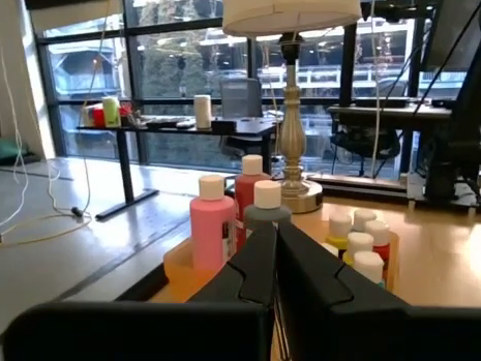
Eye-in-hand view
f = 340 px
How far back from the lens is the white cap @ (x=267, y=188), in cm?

It's 33.1 centimetres away.

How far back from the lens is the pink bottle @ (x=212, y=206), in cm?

It's 35.3 centimetres away.

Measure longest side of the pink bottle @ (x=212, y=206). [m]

It's about 0.105 metres long.

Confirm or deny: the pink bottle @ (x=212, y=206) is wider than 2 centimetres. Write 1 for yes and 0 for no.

1

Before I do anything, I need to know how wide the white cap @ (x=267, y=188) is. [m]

Approximately 0.026 metres.

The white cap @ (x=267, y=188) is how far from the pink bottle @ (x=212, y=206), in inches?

Close to 2.5 inches.

